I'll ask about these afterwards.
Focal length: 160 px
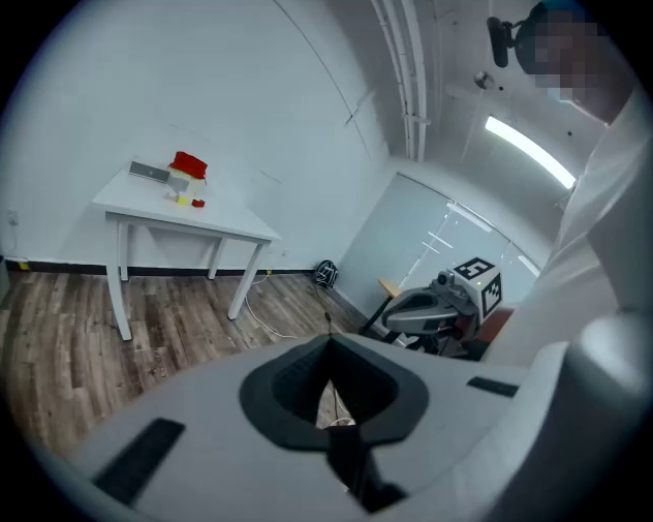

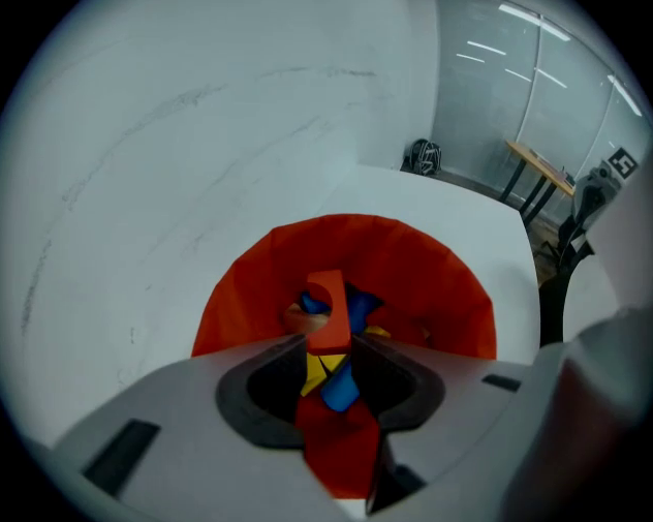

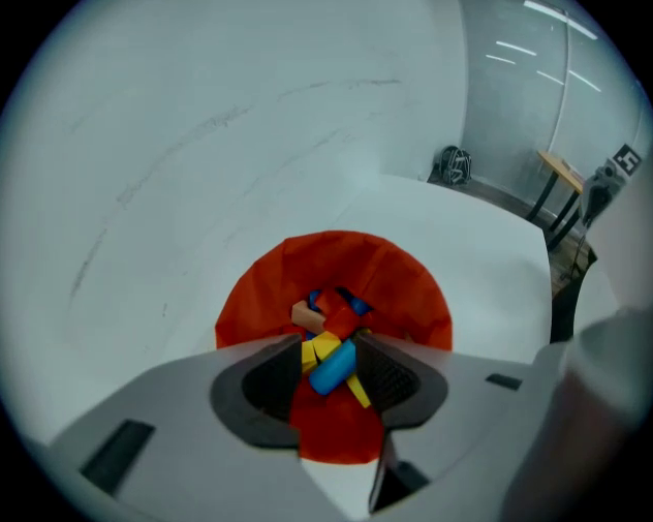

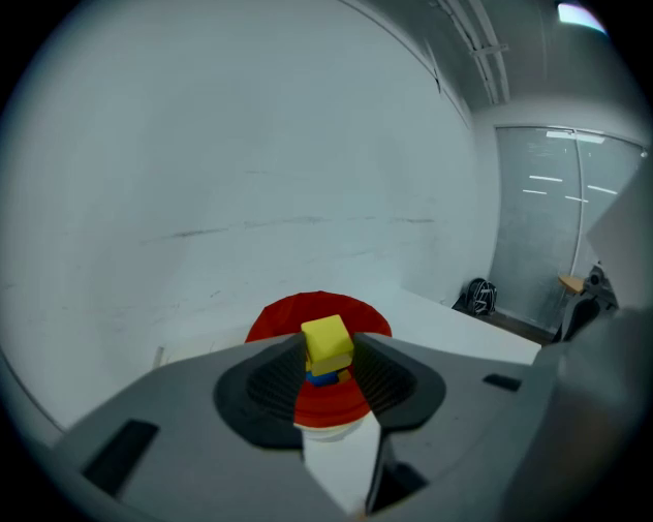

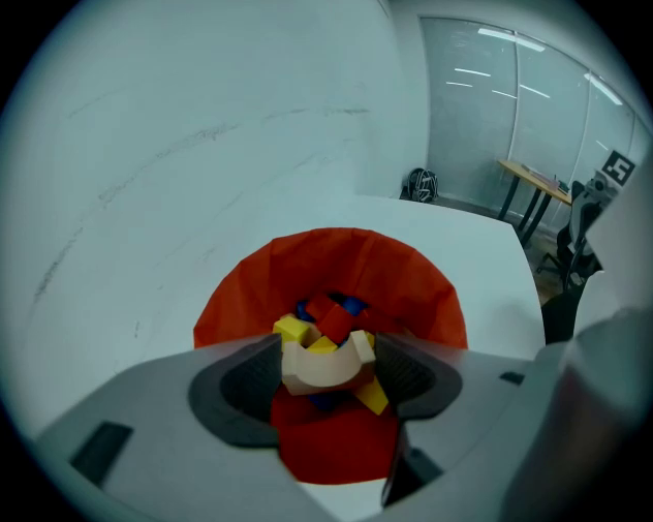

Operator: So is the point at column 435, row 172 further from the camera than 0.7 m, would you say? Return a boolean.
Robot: true
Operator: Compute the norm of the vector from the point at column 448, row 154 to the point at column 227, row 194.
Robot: 2.42 m
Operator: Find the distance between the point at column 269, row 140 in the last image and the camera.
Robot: 0.22 m
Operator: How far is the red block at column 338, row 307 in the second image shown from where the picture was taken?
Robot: 0.11 m
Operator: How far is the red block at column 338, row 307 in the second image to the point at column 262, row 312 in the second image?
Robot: 0.06 m
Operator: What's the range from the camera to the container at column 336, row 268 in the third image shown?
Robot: 0.17 m
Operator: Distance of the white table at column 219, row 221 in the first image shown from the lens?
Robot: 0.60 m
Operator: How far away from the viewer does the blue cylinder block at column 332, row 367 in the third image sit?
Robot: 0.14 m
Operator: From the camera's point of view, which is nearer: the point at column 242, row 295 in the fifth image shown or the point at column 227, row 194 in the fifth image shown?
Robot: the point at column 242, row 295 in the fifth image shown
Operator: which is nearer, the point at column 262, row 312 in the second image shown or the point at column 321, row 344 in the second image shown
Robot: the point at column 321, row 344 in the second image shown
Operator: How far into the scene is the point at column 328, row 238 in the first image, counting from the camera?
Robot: 2.45 m
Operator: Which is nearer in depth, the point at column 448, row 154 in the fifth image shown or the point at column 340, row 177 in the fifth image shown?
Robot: the point at column 340, row 177 in the fifth image shown
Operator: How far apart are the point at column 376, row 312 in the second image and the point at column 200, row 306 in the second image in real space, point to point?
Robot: 0.24 m
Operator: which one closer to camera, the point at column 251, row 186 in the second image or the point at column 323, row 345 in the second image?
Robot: the point at column 323, row 345 in the second image
